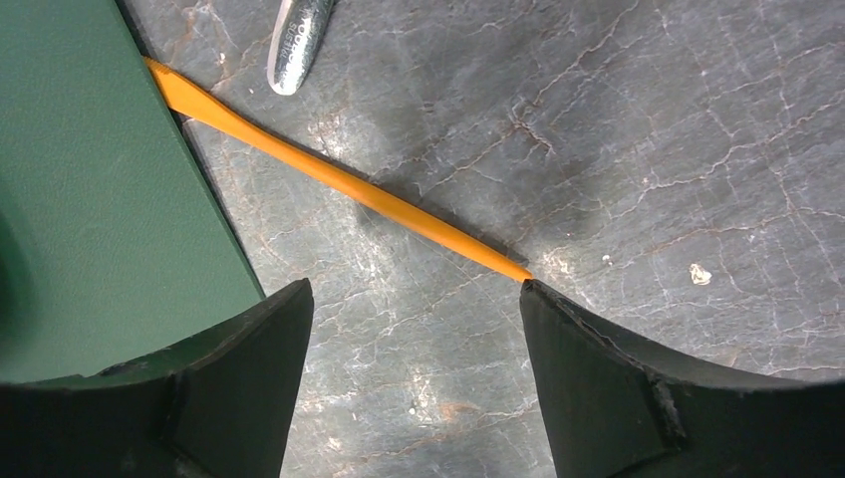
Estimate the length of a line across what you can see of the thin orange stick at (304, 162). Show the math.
Physical size ≈ 15.3 cm
Edges: (156, 80), (507, 276)
Apparent size = sqrt((507 - 156)^2 + (276 - 80)^2) = 402 px
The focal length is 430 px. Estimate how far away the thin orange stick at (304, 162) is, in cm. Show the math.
Depth = focal length * physical size / apparent size = 430 * 15.3 / 402 = 16.4 cm
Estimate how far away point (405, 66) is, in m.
0.145
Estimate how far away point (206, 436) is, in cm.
7.5
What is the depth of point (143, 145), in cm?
17.3
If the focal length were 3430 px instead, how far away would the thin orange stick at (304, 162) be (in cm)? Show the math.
Depth = focal length * physical size / apparent size = 3430 * 15.3 / 402 = 130.5 cm
